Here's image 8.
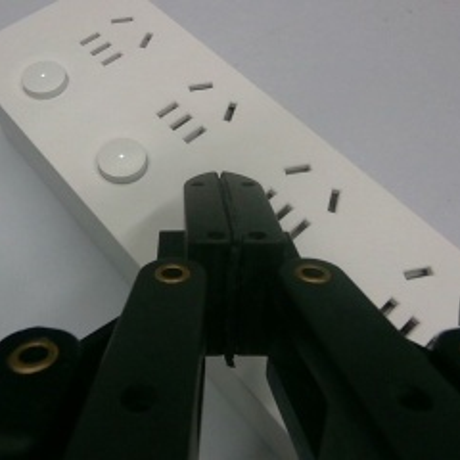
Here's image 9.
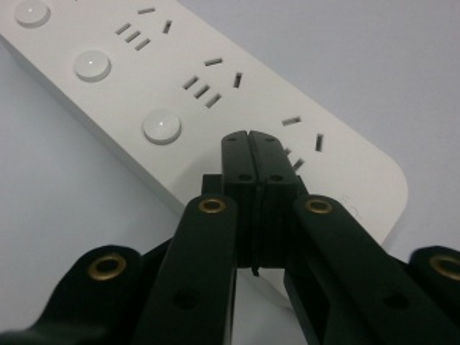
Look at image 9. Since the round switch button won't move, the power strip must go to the left in the image to meet it.
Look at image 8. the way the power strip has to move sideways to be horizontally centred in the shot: right.
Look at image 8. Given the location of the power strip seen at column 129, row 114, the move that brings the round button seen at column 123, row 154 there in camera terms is 0.0cm right, 1.4cm up and 0.9cm forward.
